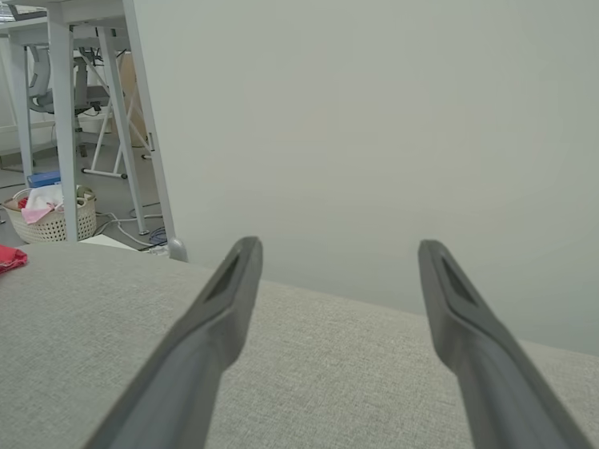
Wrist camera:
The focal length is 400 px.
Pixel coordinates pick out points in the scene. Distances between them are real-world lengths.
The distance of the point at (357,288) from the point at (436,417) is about 396 millimeters.
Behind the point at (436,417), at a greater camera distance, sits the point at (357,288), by 396 millimeters.
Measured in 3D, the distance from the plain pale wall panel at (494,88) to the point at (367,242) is 268 millimeters.
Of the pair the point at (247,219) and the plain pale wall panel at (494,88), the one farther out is the point at (247,219).
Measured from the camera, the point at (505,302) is 502 millimeters away.
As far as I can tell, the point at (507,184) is 450 millimeters from the camera.
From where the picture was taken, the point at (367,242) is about 581 millimeters away.
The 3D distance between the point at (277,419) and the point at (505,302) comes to 396 millimeters.
